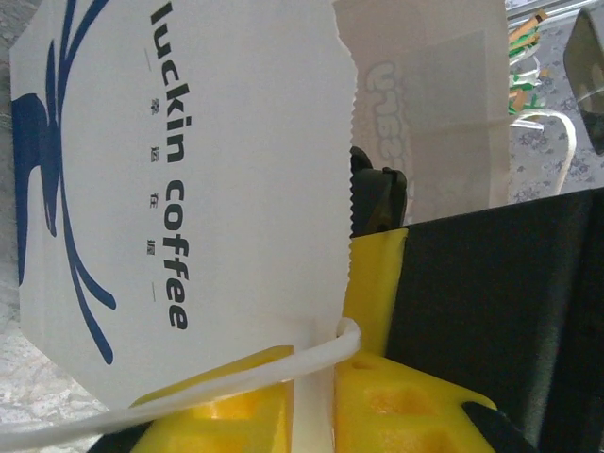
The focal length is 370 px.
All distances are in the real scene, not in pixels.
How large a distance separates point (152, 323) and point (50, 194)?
128 millimetres

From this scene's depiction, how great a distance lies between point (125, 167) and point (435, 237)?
0.413 feet

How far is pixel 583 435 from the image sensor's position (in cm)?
6.8

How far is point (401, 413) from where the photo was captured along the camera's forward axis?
2.72 inches

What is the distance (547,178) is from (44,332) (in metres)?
0.775

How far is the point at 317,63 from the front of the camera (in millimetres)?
87

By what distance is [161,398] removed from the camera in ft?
0.210

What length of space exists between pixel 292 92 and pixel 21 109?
252mm

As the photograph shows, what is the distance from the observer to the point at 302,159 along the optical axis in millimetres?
90

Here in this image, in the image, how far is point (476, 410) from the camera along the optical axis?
6.0 centimetres

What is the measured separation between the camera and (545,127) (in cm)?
69.4

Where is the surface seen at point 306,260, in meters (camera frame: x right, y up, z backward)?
(0.000, -0.008, -0.089)

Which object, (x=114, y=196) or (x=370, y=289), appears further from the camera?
(x=114, y=196)

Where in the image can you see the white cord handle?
(237, 377)

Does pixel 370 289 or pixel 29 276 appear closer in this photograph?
pixel 370 289

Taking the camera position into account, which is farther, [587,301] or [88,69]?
[88,69]

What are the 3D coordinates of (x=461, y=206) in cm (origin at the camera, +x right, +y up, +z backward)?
(8.7, 1.2, -20.7)

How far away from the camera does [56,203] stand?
0.679 feet
